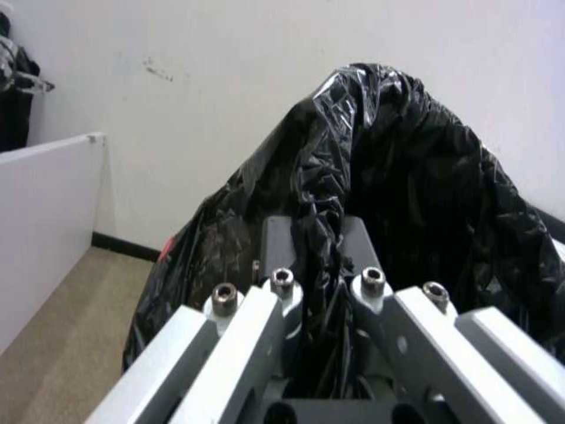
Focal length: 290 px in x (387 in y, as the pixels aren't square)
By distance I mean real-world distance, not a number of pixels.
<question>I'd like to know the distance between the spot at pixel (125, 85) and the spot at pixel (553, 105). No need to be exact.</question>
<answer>Approx. 2.5 m.</answer>
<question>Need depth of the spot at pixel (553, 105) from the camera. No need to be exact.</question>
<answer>Approx. 1.8 m.</answer>
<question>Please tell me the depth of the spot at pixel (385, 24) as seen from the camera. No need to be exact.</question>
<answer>Approx. 1.4 m.</answer>
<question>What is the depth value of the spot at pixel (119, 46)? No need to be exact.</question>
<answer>Approx. 1.2 m.</answer>
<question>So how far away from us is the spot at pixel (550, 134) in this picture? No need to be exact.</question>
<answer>Approx. 1.8 m.</answer>
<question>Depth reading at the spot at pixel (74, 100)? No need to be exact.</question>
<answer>Approx. 1.2 m.</answer>
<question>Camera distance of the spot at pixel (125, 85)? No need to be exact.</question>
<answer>Approx. 1.2 m.</answer>
